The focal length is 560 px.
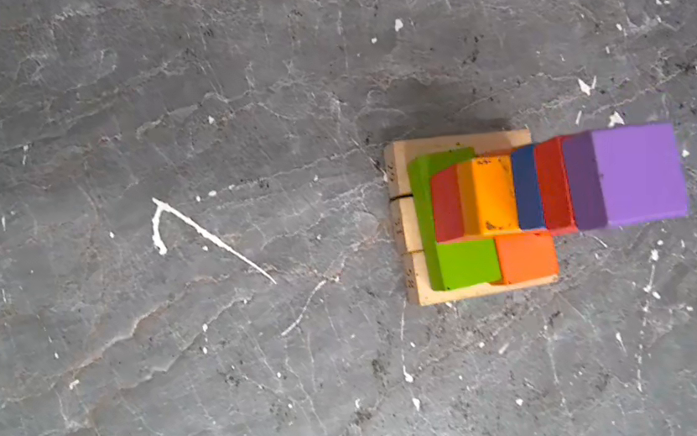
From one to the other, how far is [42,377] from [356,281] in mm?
152

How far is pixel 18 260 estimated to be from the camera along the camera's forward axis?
9.55 inches

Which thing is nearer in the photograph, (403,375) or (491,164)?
(491,164)

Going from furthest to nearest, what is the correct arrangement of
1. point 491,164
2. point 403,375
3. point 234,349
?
point 403,375 > point 234,349 > point 491,164

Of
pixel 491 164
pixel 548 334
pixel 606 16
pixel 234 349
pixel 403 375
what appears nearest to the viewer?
pixel 491 164

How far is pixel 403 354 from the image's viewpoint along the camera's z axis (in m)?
0.287

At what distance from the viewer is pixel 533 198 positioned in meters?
0.217

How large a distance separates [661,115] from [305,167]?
210 millimetres

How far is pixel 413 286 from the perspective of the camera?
0.923ft

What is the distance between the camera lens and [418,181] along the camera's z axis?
0.894ft

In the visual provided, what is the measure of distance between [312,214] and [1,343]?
0.154 meters

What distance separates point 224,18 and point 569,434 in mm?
267

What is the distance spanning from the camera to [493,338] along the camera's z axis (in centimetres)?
30.1

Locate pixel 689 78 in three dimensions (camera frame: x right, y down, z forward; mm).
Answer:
(195, -76, 353)

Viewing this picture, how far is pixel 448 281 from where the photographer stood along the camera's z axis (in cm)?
26.7

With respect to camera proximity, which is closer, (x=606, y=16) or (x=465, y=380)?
(x=465, y=380)

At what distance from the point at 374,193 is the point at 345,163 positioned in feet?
0.067

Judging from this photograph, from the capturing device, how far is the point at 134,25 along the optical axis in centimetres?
26.9

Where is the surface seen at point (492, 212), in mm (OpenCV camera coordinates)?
(54, -2, 227)

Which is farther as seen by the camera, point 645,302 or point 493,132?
point 645,302

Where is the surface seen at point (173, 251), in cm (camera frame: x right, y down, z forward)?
(-8.5, 1.5, 26.2)

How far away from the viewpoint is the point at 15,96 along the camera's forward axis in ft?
0.820

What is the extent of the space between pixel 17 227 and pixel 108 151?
53mm
